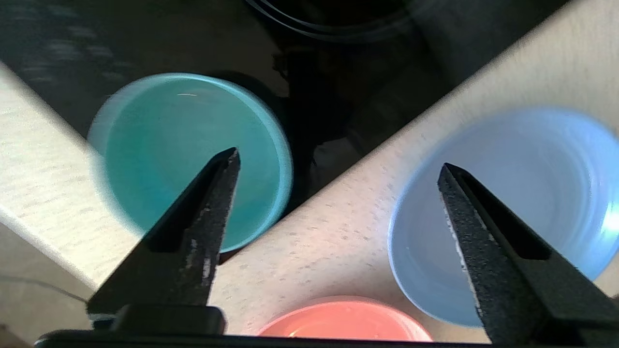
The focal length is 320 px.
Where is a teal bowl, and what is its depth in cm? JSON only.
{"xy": [159, 145], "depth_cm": 23.6}
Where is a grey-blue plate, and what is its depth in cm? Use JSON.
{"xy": [522, 193], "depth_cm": 27.0}
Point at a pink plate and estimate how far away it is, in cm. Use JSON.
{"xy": [346, 324], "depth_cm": 30.0}
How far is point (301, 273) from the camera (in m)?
0.284
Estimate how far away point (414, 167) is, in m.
0.253
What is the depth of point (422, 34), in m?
0.218
